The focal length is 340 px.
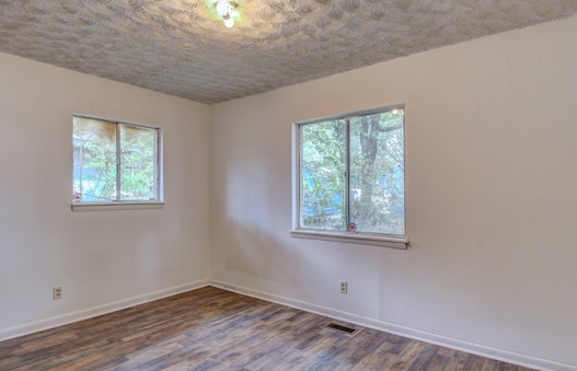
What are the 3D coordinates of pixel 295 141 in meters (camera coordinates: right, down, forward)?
(0.08, -0.50, 3.87)

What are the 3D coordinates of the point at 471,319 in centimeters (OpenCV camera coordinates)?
(145, 106, 261)

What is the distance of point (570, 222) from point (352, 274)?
70.4 inches

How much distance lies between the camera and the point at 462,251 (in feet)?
8.76

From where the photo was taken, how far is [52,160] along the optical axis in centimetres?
330

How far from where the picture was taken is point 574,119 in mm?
2240

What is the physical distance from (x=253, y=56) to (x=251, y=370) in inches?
100

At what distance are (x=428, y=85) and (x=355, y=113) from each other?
29.4 inches

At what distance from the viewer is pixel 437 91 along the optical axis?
2821 mm

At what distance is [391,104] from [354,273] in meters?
1.64

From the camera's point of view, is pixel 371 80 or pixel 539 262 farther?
pixel 371 80

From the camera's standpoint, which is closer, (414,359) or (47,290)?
(414,359)

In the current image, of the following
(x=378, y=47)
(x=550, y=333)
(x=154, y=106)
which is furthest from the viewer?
(x=154, y=106)

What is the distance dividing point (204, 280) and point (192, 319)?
122cm

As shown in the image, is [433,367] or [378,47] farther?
[378,47]

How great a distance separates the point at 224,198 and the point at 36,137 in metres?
2.09

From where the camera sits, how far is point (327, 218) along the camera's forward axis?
3.65 m

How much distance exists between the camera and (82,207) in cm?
348

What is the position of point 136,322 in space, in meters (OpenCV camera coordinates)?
(-1.49, 1.34, 3.35)

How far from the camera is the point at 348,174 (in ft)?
11.4

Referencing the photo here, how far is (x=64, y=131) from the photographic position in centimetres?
338

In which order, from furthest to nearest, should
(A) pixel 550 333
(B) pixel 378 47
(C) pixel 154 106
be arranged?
(C) pixel 154 106 > (B) pixel 378 47 > (A) pixel 550 333

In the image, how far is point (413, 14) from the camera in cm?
229
